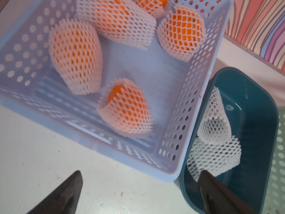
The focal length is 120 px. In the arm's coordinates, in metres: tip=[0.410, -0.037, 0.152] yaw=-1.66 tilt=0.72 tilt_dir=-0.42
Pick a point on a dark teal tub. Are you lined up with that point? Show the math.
Dark teal tub: pixel (261, 122)
Spot straight below the gripper: (128, 162)
Error right in the picture ≈ 0.292 m
Error up in the picture ≈ 0.055 m
Picture right, in the arm's axes = (cos(yaw), sin(yaw)) = (cos(-1.66), sin(-1.66)) = (-0.089, -0.996)
Picture up, in the arm's axes = (-sin(yaw), cos(yaw)) = (0.996, -0.089)
Move = error right · picture right + error up · picture up = 0.292 · (-0.089, -0.996) + 0.055 · (0.996, -0.089) = (0.029, -0.296) m
Goal = tip + move = (0.410, -0.037) + (0.029, -0.296) = (0.439, -0.333) m
Length of the move = √(0.029² + (-0.296)²) = 0.297 m
Lined up (within 0.02 m)? 0.297 ≥ 0.02, so no
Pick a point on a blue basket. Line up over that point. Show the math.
Blue basket: pixel (188, 118)
Spot straight below the gripper: (128, 162)
Error right in the picture ≈ 0.093 m
Error up in the picture ≈ 0.054 m
Picture right, in the arm's axes = (cos(yaw), sin(yaw)) = (cos(-1.66), sin(-1.66)) = (-0.089, -0.996)
Picture up, in the arm's axes = (-sin(yaw), cos(yaw)) = (0.996, -0.089)
Move = error right · picture right + error up · picture up = 0.093 · (-0.089, -0.996) + 0.054 · (0.996, -0.089) = (0.046, -0.097) m
Goal = tip + move = (0.410, -0.037) + (0.046, -0.097) = (0.456, -0.134) m
Length of the move = √(0.046² + (-0.097)²) = 0.107 m
Already lined up (within 0.02 m)? 0.107 ≥ 0.02, so no
